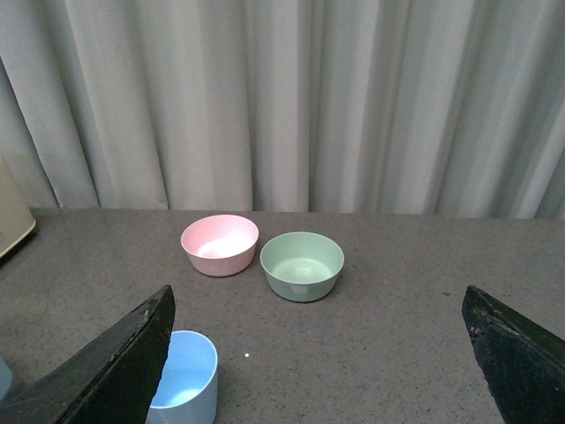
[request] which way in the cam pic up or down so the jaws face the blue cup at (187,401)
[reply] down
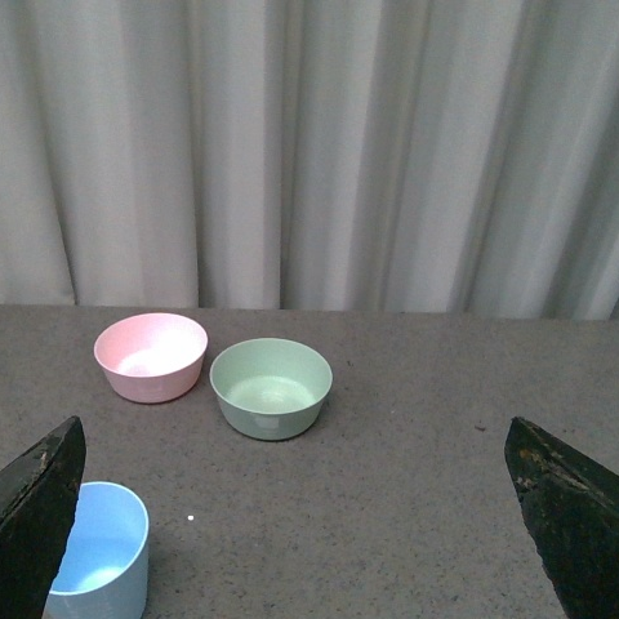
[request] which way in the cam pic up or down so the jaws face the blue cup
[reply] down
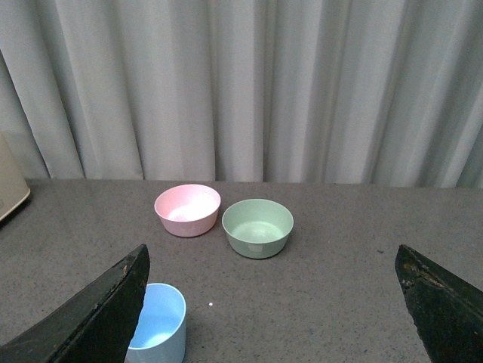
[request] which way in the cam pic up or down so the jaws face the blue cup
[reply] down
